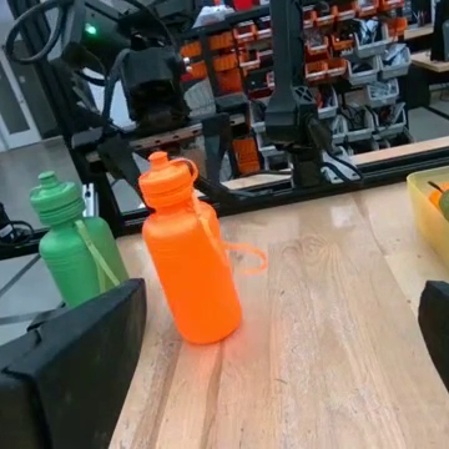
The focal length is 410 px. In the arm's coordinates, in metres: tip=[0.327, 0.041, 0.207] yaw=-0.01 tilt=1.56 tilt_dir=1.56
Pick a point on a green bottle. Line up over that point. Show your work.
Green bottle: at (80, 253)
Spot straight below the gripper: below the image
Error right in the image ≈ -0.194 m
Error up in the image ≈ 0.267 m
Image right, in the arm's axes = (cos(yaw), sin(yaw)) = (cos(-0.01), sin(-0.01)) = (1.000, -0.010)
Image up, in the arm's axes = (-sin(yaw), cos(yaw)) = (0.010, 1.000)
Move = error right × image right + error up × image up = -0.194 × (1.000, -0.010) + 0.267 × (0.010, 1.000) = (-0.191, 0.269) m
Target = tip + move = (0.327, 0.041) + (-0.191, 0.269) = (0.136, 0.310) m
Length of the move = √((-0.191)² + 0.269²) = 0.330 m
Lined up already (within 0.02 m)? 0.330 ≥ 0.02, so no
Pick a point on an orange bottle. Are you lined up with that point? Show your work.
Orange bottle: at (182, 226)
Spot straight below the gripper: below the image
Error right in the image ≈ -0.078 m
Error up in the image ≈ 0.235 m
Image right, in the arm's axes = (cos(yaw), sin(yaw)) = (cos(-0.01), sin(-0.01)) = (1.000, -0.010)
Image up, in the arm's axes = (-sin(yaw), cos(yaw)) = (0.010, 1.000)
Move = error right × image right + error up × image up = -0.078 × (1.000, -0.010) + 0.235 × (0.010, 1.000) = (-0.076, 0.236) m
Target = tip + move = (0.327, 0.041) + (-0.076, 0.236) = (0.251, 0.277) m
Length of the move = √((-0.076)² + 0.236²) = 0.248 m
Lined up (within 0.02 m)? 0.248 ≥ 0.02, so no
